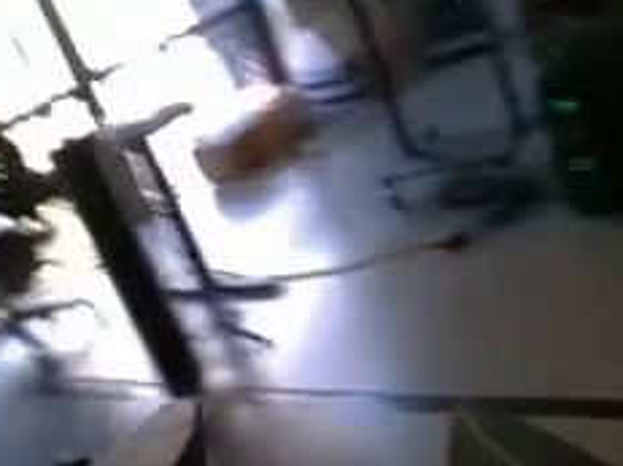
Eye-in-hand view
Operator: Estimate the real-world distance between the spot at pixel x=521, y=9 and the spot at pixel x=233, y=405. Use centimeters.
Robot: roughly 176cm
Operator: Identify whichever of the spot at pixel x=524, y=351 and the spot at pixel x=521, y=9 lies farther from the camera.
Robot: the spot at pixel x=521, y=9
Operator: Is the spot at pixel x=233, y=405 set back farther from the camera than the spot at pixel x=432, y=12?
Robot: no
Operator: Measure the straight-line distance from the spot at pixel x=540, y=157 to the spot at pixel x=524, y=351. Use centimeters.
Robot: roughly 136cm
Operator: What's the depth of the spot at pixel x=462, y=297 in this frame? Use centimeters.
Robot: roughly 288cm
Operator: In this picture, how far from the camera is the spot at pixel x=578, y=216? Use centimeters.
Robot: roughly 314cm
